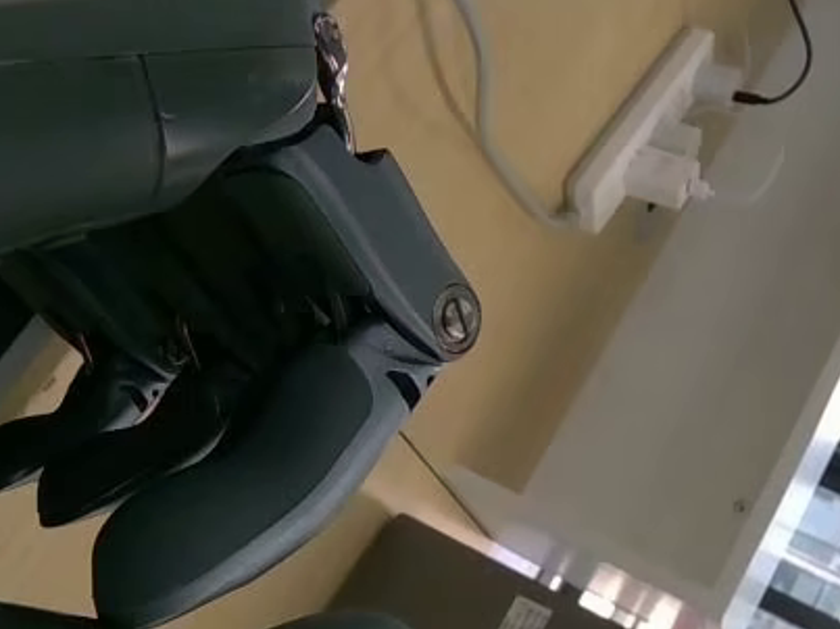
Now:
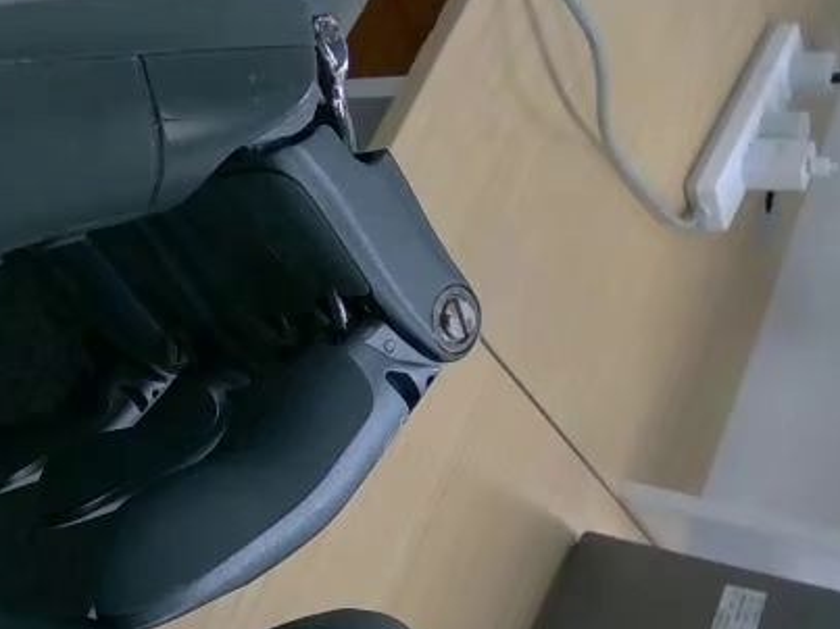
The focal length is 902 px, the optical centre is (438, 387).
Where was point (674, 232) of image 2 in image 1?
[544, 228]
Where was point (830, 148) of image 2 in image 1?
[713, 173]
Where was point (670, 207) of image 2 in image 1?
[543, 204]
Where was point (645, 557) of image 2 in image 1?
[448, 550]
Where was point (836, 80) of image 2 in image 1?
[738, 99]
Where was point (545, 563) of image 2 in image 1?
[354, 541]
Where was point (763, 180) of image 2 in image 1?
[643, 191]
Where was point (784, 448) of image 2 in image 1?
[616, 447]
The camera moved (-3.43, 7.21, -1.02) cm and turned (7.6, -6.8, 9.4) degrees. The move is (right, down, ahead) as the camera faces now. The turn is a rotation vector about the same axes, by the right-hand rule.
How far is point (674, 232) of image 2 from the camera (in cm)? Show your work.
Same point in image 1: (544, 228)
Lens distortion: small
Without the rotation = (544, 228) rotated by (-7.6, 6.8, -9.4) degrees = (634, 323)
Disparity in y = 323 − 232 = 91 px
Pixels from centre = 323 − 387 = -64 px
Depth = (focal length × move down − pixels from centre × move ahead) / disparity = (902 × 7.21 − (-64) × (-1.02)) / 91 = (6503.42 − 65.28) / 91 = 6438.14 / 91 = 70.7 cm
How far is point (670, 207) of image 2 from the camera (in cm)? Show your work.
Same point in image 1: (543, 204)
Lens distortion: small
Without the rotation = (543, 204) rotated by (-7.6, 6.8, -9.4) degrees = (628, 300)
Disparity in y = 300 − 207 = 93 px
Pixels from centre = 300 − 387 = -87 px
Depth = (focal length × move down − pixels from centre × move ahead) / disparity = (902 × 7.21 − (-87) × (-1.02)) / 93 = (6503.42 − 88.74) / 93 = 6414.68 / 93 = 69.0 cm
